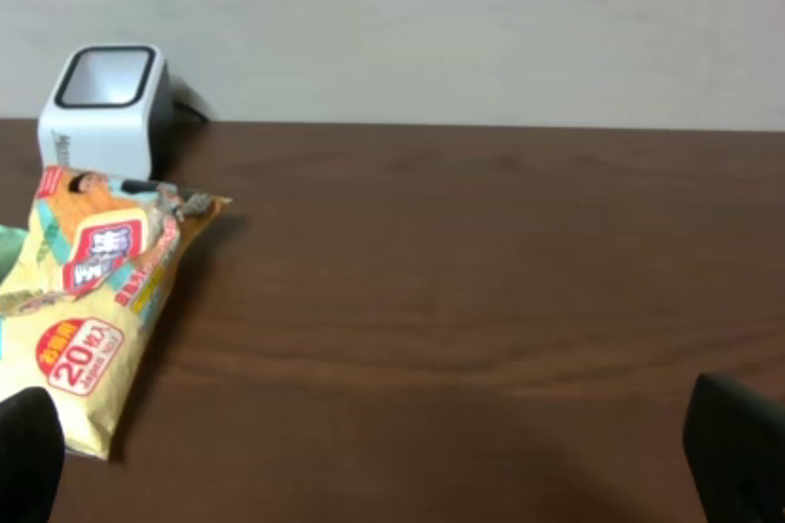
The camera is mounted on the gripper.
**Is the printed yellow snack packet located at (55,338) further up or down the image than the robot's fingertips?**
up

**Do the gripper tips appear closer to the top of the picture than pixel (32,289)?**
no

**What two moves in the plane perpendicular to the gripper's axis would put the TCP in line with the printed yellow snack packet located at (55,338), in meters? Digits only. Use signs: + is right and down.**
-0.145, 0.102

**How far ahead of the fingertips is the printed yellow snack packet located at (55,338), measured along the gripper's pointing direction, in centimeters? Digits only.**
16.6

